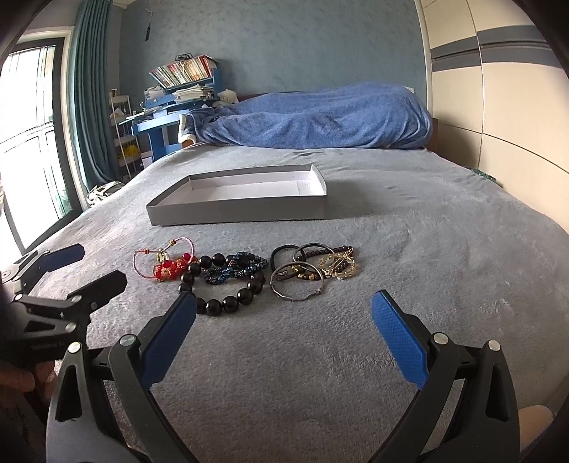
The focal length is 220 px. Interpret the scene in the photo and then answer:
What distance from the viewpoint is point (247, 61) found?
148.3cm

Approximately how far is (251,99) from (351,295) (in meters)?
1.502

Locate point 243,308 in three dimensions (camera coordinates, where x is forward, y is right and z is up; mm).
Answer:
(180, -33, -65)

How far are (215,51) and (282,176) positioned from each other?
6.302 ft

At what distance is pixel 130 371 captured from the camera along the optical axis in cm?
4.7

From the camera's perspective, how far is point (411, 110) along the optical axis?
2.747 ft

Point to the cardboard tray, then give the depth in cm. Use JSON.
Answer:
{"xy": [242, 210], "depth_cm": 31.2}

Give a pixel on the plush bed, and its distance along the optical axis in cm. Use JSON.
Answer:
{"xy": [426, 249], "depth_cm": 23.0}

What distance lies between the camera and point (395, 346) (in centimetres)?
7.8

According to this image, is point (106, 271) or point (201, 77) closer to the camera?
point (106, 271)

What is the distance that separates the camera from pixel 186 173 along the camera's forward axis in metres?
0.654

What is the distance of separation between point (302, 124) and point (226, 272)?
39.80 inches

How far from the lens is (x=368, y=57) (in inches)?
52.84

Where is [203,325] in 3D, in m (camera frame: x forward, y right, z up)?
(0.162, -0.065, -0.076)

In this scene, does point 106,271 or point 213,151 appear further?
point 213,151

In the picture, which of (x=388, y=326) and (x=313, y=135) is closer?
(x=388, y=326)

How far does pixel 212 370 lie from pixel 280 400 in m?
0.052

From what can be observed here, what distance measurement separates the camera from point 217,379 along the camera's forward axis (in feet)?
0.396

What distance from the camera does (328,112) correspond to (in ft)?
3.412
